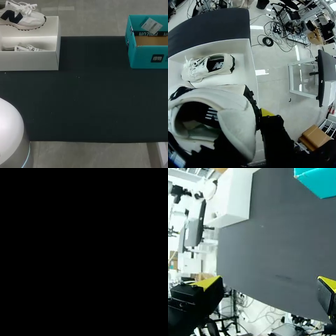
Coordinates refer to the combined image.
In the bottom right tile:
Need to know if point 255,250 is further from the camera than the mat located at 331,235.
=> Yes.
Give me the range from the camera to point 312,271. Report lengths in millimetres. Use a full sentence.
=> The distance between the lens and point 312,271 is 389 mm.
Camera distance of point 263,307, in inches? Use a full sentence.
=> Point 263,307 is at a depth of 65.1 in.
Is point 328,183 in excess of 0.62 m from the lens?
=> No.
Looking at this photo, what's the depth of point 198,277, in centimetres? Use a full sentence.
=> The range from the camera to point 198,277 is 374.1 cm.
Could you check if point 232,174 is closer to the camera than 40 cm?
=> No.
